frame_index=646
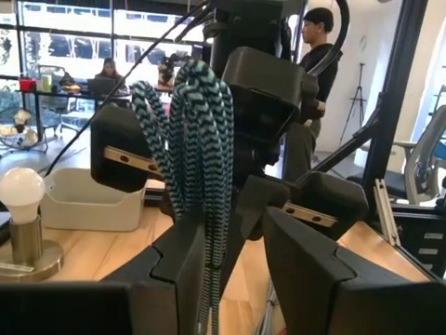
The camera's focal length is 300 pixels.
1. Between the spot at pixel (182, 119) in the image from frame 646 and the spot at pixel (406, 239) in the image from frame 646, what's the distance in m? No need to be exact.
0.80 m
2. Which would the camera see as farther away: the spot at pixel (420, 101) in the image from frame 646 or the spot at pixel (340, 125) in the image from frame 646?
The spot at pixel (340, 125) in the image from frame 646
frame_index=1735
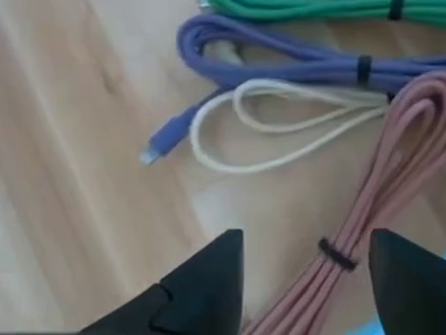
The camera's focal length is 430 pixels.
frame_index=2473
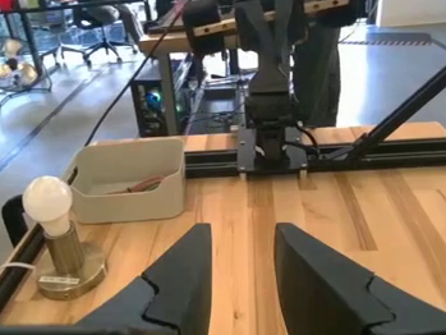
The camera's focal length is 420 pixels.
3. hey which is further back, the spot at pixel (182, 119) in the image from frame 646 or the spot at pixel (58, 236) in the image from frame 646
The spot at pixel (58, 236) in the image from frame 646
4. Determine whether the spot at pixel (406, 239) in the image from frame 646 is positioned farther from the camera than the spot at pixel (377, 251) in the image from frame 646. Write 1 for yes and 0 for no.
1
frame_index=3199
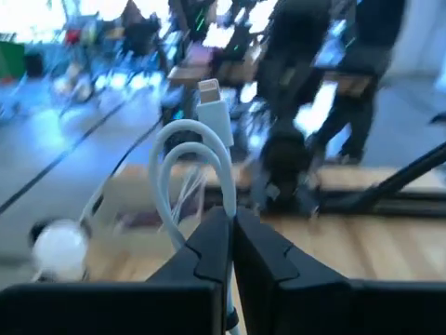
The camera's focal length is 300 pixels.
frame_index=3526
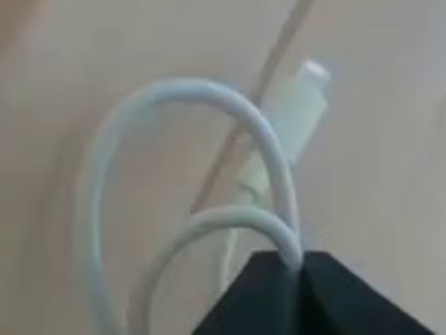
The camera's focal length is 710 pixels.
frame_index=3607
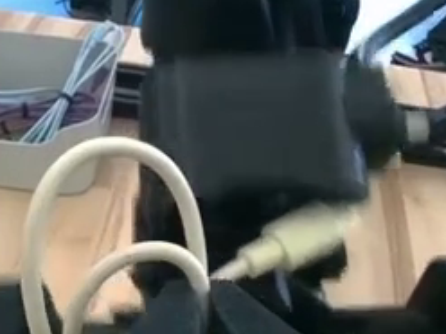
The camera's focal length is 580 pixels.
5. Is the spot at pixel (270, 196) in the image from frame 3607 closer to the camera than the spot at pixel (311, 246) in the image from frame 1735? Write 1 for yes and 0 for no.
1
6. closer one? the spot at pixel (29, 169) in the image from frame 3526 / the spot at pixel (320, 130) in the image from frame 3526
The spot at pixel (29, 169) in the image from frame 3526
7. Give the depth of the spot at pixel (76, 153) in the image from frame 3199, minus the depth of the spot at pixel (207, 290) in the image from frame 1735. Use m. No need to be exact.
2.75 m
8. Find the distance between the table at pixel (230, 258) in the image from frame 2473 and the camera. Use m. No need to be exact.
0.57 m
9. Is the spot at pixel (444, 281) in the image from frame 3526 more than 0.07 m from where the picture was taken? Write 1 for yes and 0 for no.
1
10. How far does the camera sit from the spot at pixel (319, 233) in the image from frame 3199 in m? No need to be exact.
0.54 m
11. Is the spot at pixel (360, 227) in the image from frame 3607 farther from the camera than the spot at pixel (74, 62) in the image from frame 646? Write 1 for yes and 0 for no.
0
